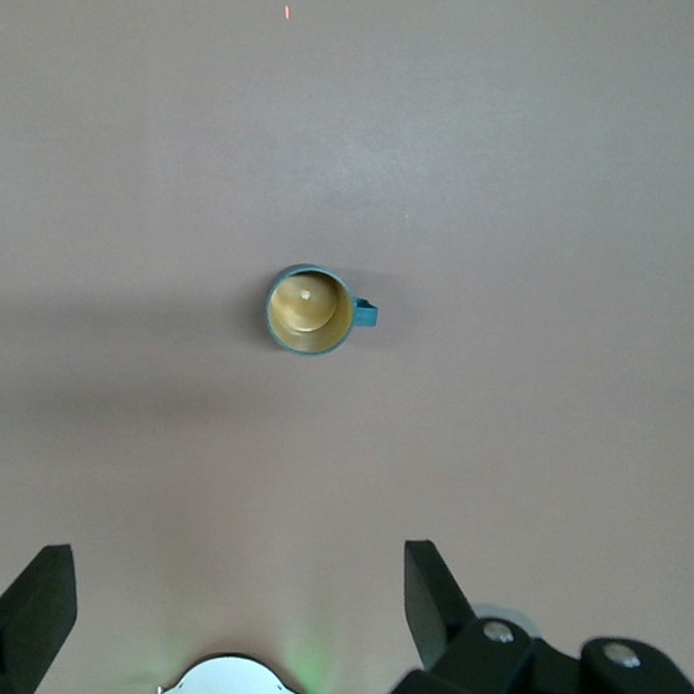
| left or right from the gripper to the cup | right |
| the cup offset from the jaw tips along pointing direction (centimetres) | 44.3 |
